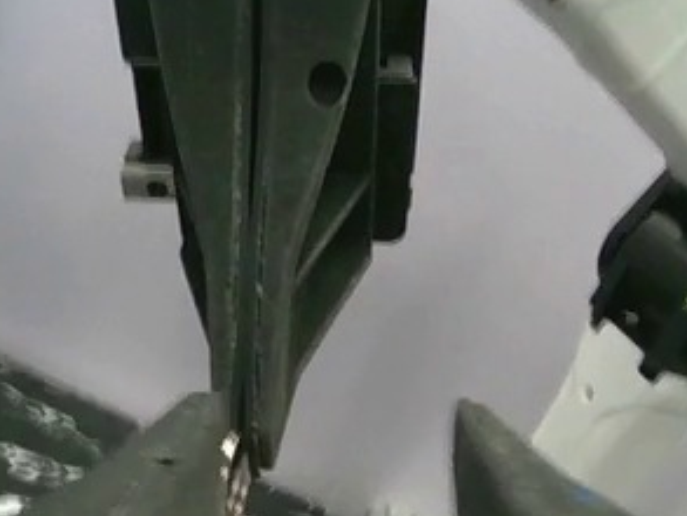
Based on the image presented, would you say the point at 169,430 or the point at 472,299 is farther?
the point at 472,299

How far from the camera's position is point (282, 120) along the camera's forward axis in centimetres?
19.4

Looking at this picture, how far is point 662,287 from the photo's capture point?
1.450 ft

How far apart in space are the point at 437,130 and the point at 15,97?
0.351m

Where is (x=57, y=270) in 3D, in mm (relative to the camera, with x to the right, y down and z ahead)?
(-254, 12, 817)

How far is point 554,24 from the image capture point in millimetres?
348

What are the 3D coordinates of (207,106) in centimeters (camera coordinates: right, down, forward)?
(-2.9, -3.2, 19.5)

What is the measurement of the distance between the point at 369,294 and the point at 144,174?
556mm

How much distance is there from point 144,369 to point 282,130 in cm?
67.7

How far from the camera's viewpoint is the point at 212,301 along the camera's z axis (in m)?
0.192

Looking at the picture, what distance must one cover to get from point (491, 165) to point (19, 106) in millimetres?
394

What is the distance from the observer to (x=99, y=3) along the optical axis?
2.425 feet

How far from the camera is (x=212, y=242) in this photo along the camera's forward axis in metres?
0.193

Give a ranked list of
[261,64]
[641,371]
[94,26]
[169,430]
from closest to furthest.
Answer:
[169,430]
[261,64]
[641,371]
[94,26]

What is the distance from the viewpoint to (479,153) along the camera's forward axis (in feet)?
2.462

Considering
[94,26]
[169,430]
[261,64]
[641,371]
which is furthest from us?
[94,26]

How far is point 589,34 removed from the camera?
1.121 ft

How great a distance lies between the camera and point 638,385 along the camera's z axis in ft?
1.494

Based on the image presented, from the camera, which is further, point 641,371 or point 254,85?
point 641,371

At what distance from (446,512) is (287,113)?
28.72 inches

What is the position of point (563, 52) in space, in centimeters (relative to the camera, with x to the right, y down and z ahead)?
(17.1, -15.8, 71.8)

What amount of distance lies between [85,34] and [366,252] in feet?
1.884

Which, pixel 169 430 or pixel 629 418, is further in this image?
pixel 629 418
